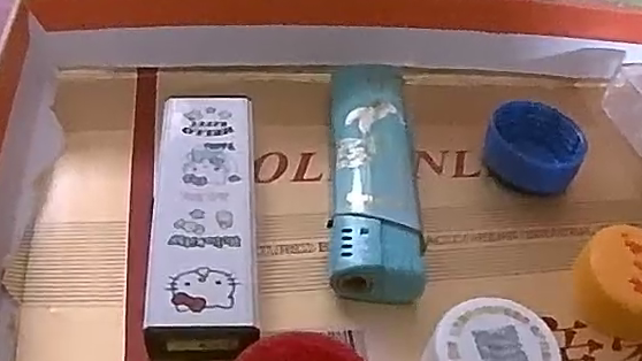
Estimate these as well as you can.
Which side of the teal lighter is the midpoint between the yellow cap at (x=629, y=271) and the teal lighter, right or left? right
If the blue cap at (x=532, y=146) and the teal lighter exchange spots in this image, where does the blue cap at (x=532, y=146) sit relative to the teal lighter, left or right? left
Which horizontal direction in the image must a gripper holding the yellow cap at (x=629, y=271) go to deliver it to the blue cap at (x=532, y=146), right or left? left
